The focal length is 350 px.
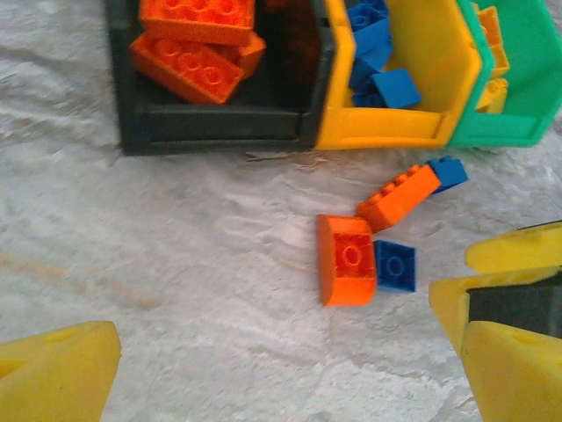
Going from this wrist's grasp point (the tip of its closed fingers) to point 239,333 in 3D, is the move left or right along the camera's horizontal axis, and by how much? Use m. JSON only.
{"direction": "left", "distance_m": 0.029}

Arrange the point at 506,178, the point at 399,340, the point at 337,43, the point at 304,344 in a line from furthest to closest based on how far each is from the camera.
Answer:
the point at 506,178
the point at 399,340
the point at 304,344
the point at 337,43

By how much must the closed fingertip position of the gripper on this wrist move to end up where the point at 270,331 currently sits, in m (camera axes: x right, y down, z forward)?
(-0.011, 0.040, 0.123)

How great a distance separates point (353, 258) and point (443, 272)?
9.9 centimetres

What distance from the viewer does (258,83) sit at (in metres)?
0.264

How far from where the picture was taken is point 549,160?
38.1cm

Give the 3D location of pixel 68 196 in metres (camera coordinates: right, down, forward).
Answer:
(-0.125, -0.009, 0.196)

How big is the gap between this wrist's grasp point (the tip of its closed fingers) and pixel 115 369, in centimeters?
4.9

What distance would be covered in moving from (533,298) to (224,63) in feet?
0.703

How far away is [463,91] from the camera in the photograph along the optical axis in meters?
0.253

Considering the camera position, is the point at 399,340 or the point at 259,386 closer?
the point at 259,386

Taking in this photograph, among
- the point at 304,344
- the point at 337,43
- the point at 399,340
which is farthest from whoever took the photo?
the point at 399,340

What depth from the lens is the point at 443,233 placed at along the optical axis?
29.2cm

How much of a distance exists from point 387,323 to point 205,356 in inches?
5.13

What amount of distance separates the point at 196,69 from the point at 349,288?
0.172 metres

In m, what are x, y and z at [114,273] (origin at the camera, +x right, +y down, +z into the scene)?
(-0.097, 0.035, 0.194)

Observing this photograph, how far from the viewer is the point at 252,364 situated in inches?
8.14

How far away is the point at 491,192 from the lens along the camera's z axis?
0.329 meters

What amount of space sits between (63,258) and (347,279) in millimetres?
165

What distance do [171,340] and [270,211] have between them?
0.335 feet

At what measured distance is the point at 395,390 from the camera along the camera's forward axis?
235 millimetres

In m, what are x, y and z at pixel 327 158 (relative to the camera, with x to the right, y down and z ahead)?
(0.033, -0.041, 0.270)

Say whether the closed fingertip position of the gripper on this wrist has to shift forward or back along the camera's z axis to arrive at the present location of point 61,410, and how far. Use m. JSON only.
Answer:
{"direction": "back", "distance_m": 0.021}

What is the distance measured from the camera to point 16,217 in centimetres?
18.4

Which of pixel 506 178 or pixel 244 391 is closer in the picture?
pixel 244 391

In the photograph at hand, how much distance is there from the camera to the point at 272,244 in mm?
233

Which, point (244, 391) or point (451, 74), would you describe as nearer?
point (244, 391)
